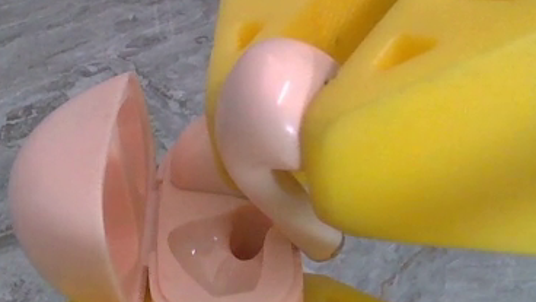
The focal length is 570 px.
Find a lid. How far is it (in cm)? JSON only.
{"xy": [83, 172], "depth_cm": 6.9}
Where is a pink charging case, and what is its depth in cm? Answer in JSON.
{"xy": [112, 226], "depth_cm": 6.8}
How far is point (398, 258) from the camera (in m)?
0.33
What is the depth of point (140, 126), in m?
0.10
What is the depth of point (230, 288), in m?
0.07
